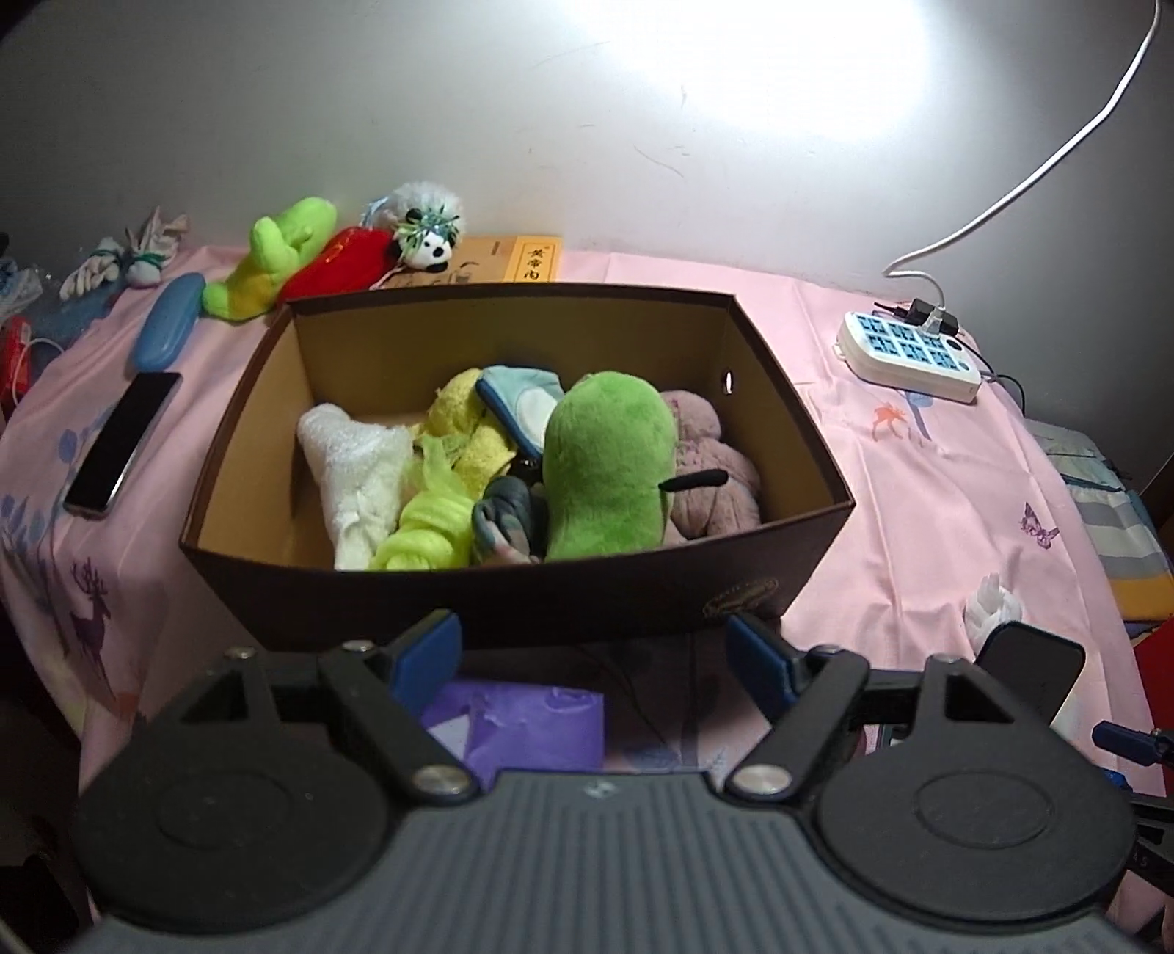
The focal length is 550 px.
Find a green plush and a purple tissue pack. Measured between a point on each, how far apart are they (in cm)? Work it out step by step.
Green plush: at (609, 459), depth: about 27.1 cm
Purple tissue pack: at (495, 726), depth: about 20.1 cm
Gap across the image: about 11.9 cm
Depth gap = 27.1 - 20.1 = 7.0 cm
Distance = sqrt(gap across the image^2 + depth gap^2) = sqrt(11.9^2 + 7.0^2) = 13.8 cm
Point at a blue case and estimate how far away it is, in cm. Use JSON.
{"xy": [173, 316], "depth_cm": 43.0}
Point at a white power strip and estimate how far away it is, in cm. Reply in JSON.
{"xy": [886, 352], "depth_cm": 50.1}
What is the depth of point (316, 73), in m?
0.431
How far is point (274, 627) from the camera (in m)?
0.241
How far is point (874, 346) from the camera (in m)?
0.505
